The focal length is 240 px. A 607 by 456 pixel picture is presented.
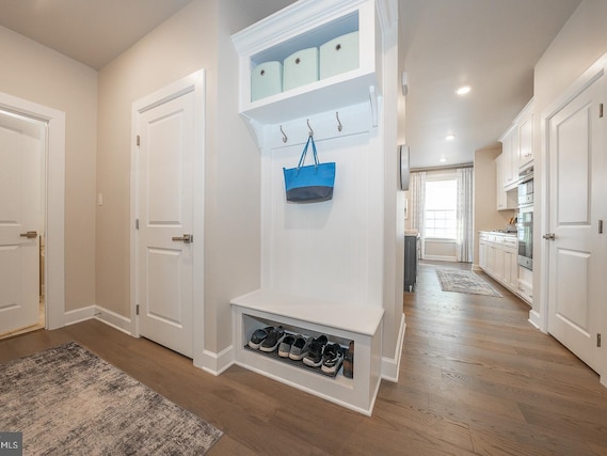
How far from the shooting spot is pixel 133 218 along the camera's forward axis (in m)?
2.09

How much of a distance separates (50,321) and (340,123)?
3.13 meters

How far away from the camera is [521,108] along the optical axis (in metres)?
3.83

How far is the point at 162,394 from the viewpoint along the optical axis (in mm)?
1395

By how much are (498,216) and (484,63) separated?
378 cm

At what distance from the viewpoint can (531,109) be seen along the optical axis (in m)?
3.46

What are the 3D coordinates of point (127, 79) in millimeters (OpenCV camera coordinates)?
(-1677, -1404, 2195)

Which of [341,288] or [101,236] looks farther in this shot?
[101,236]

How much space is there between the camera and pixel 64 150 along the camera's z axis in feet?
7.37

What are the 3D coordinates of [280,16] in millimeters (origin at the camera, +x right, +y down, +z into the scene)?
(-161, -1359, 1551)

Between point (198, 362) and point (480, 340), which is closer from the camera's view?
point (198, 362)

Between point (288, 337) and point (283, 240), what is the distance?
0.73 meters

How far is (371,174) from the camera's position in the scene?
1.66m

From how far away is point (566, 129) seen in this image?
2175mm

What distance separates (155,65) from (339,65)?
5.33 feet

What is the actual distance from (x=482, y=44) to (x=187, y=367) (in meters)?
3.88

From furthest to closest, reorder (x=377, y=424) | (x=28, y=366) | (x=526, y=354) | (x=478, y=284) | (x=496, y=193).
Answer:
1. (x=496, y=193)
2. (x=478, y=284)
3. (x=526, y=354)
4. (x=28, y=366)
5. (x=377, y=424)

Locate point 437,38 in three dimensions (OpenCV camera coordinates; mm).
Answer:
(1265, -1804, 2397)

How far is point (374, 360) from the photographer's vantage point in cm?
146

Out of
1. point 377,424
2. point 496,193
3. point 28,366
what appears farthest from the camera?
point 496,193

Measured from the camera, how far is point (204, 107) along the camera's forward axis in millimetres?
1675

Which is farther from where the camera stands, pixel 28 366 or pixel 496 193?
pixel 496 193

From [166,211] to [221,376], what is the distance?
50.8 inches
